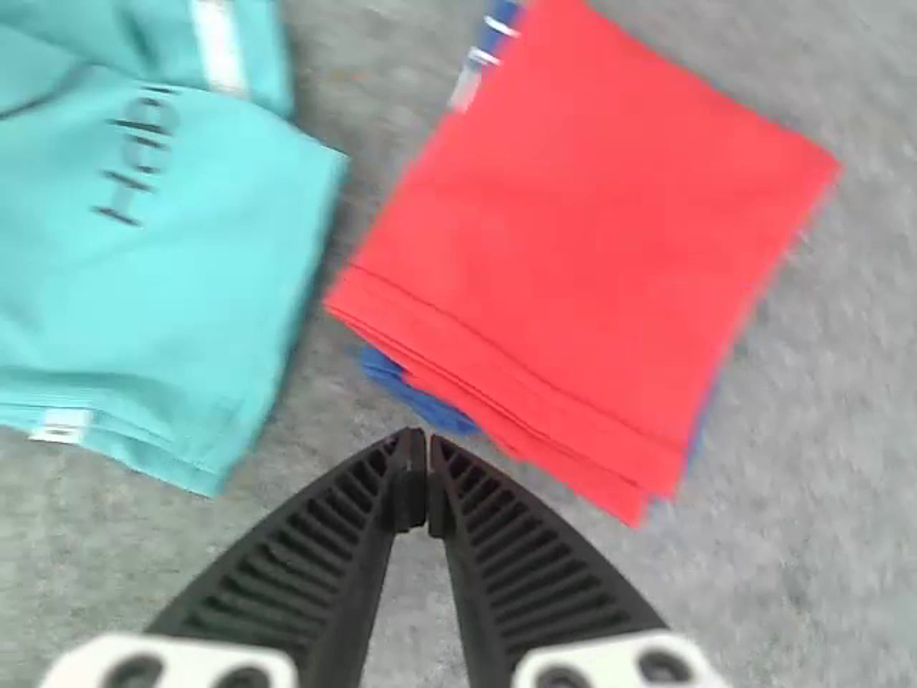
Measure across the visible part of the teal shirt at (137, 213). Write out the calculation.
Real size ≈ 12.6 cm
Edges: (76, 407), (177, 86)
Size in the image = √((177 - 76)² + (407 - 86)²) = 337 px
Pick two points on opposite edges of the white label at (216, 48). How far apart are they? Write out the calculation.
Real size ≈ 1.4 cm
Edges: (201, 51), (237, 45)
Size in the image = √((237 - 201)² + (51 - 45)²) = 36 px
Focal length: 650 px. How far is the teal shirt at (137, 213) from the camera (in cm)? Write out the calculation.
Distance from the camera = focal length × real size / size in the image = 650 × 12.6 / 337 = 24.3 cm
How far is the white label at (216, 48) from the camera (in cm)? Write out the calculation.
Distance from the camera = focal length × real size / size in the image = 650 × 1.4 / 36 = 25.3 cm
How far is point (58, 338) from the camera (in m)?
0.246
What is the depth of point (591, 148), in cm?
24.3
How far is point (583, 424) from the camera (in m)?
0.228
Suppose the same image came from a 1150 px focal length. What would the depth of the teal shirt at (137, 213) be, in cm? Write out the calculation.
Distance from the camera = focal length × real size / size in the image = 1150 × 12.6 / 337 = 43.0 cm
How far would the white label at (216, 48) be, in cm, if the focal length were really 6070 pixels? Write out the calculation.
Distance from the camera = focal length × real size / size in the image = 6070 × 1.4 / 36 = 236.1 cm
